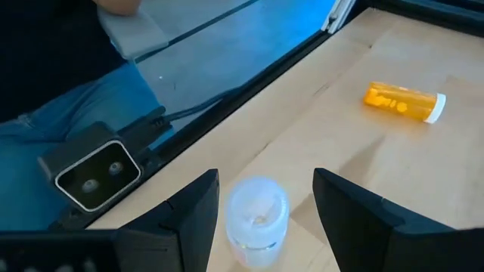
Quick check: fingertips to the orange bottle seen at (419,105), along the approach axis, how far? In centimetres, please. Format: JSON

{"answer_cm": 11.8}

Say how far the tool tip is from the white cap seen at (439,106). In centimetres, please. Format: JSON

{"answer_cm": 19.1}

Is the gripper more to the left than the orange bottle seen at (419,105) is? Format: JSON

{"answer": true}

